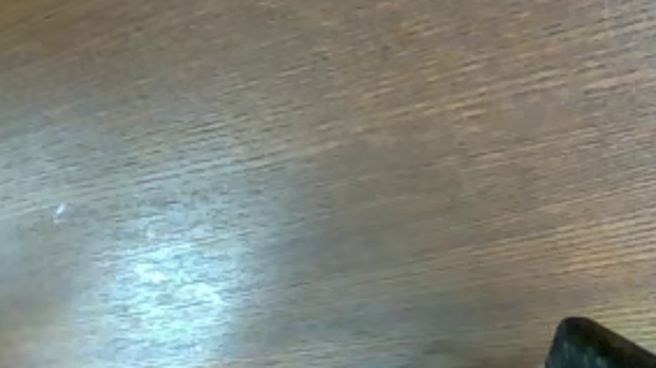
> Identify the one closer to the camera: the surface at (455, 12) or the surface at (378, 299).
surface at (455, 12)
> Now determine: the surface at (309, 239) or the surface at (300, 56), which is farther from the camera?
surface at (309, 239)
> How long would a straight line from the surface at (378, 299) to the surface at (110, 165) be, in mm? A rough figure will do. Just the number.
114
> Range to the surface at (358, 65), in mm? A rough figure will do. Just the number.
239
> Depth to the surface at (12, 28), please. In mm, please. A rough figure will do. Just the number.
263
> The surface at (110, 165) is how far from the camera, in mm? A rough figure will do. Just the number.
289
